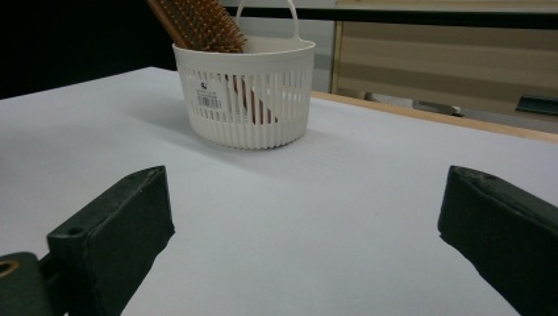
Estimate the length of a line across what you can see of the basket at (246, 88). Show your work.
Actual span ≈ 14.5 cm
Opposite edges: (188, 111), (312, 62)
Span in pixels = √((312 - 188)² + (111 - 62)²) = 133 px
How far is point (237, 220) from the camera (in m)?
0.217
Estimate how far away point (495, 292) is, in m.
0.162
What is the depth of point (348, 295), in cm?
16.2
